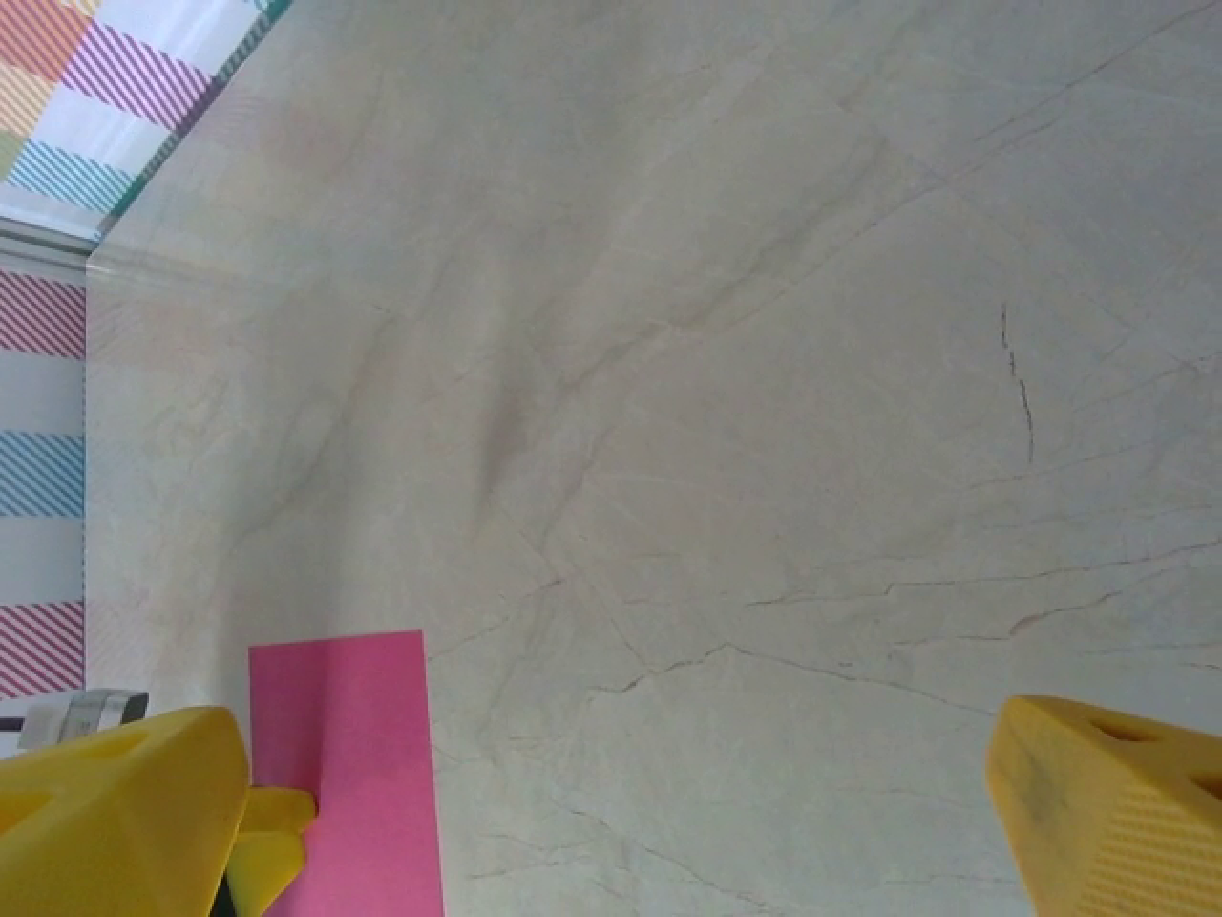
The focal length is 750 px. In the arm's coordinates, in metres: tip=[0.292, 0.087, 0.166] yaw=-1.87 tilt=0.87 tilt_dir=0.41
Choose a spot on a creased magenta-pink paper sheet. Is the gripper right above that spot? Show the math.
Creased magenta-pink paper sheet: pixel (337, 705)
Going straight down, the gripper lands at: (949, 649)
Offset right in the image ≈ -0.327 m
Offset up in the image ≈ -0.047 m
Image right, in the arm's axes = (cos(yaw), sin(yaw)) = (cos(-1.87), sin(-1.87)) = (-0.295, -0.956)
Image up, in the arm's axes = (-sin(yaw), cos(yaw)) = (0.956, -0.295)
Move = offset right × image right + offset up × image up = -0.327 × (-0.295, -0.956) + (-0.047) × (0.956, -0.295) = (0.052, 0.326) m
Target = tip + move = (0.292, 0.087) + (0.052, 0.326) = (0.344, 0.413) m
Length of the move = √(0.052² + 0.326²) = 0.330 m
Lined up (within 0.02 m)? 0.330 ≥ 0.02, so no
